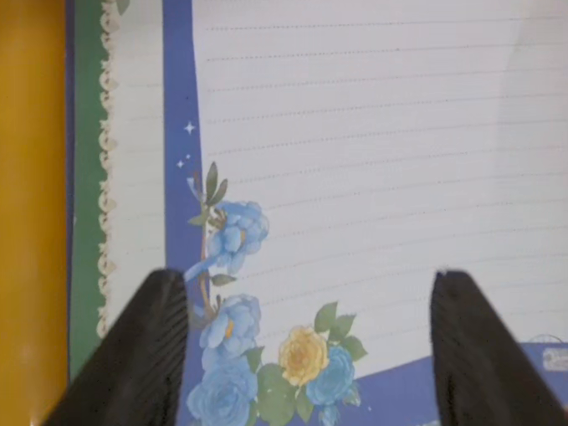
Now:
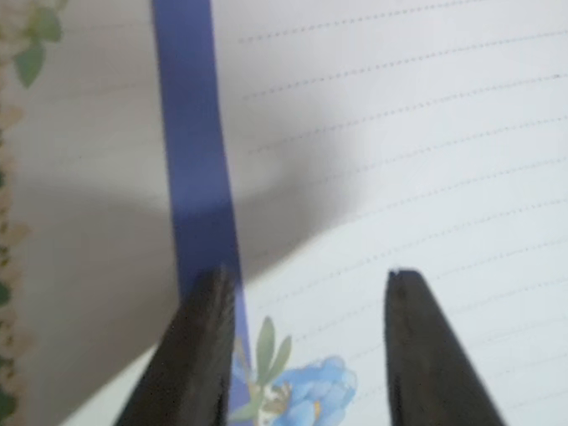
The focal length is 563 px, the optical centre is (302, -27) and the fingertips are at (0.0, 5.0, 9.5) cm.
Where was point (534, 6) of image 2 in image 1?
[379, 5]
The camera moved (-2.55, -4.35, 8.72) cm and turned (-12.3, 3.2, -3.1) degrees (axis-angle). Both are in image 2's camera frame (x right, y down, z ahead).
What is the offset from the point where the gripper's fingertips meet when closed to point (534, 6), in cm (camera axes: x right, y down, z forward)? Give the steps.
Match in image 1: (379, 5)
Lens distortion: small
Without the rotation = (379, 5) rotated by (12.3, -3.2, 3.1) degrees = (349, -113)
Disparity in x = 349 − 534 = -185 px
Pixels from centre = 349 − 302 = 47 px
Depth = (focal length × move right − pixels from centre × move ahead) / disparity = (563 × (-2.55) − 47 × 8.72) / (-185) = (-1435.65 − 409.84) / (-185) = -1845.49 / (-185) = 10.0 cm
Right of the camera = (x − centre x) × depth / focal length = (534 − 302) × 10.0 / 563 = 4.1 cm
Down from the camera = (y − centre y) × depth / focal length = (6 − (-27)) × 10.0 / 563 = 0.6 cm
From the fingertips = (right, down, depth) − fingertips = (4.1, 0.6, 10.0) − (0.0, 5.0, 9.5) = (4.1, -4.4, 0.5) cm
Would the fingertips close on that exact spot? no
